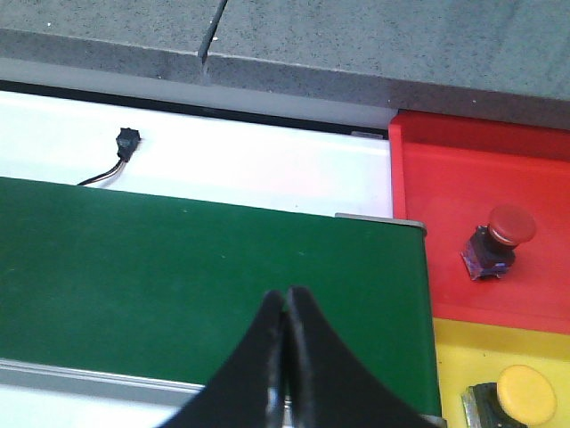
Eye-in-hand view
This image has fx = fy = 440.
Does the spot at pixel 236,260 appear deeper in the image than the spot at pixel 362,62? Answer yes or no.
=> no
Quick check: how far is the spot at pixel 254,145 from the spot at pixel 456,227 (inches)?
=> 9.5 in
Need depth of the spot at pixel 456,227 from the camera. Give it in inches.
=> 18.1 in
